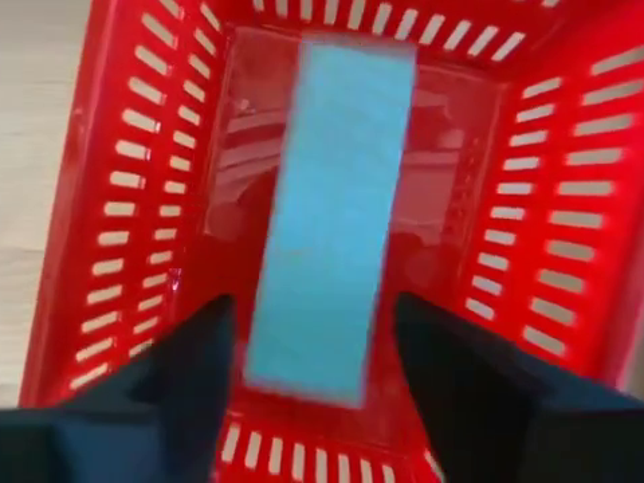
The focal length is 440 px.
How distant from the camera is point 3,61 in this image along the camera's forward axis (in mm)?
133

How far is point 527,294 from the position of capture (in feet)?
0.36

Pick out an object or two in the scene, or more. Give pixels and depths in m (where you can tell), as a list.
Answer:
- red basket (132, 201): 0.097 m
- pale teal block (329, 213)

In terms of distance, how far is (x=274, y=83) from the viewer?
0.13 m

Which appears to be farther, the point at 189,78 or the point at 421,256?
the point at 421,256

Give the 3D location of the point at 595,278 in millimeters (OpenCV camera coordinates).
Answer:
(54, 7, 92)

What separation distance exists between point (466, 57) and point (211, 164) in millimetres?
82

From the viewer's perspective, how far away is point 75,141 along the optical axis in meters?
0.08

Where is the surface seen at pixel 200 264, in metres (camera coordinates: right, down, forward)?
(-0.038, 0.007, 0.133)

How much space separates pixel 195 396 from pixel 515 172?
0.336ft

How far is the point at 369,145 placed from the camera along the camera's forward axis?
108 millimetres

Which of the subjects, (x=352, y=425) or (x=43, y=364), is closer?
(x=43, y=364)

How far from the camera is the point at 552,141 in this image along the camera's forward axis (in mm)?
113

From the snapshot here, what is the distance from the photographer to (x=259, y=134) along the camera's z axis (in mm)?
131

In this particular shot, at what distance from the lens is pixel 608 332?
0.284ft

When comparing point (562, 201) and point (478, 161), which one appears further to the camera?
point (478, 161)

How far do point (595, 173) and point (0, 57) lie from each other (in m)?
0.17

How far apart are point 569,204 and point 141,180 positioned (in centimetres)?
9.9
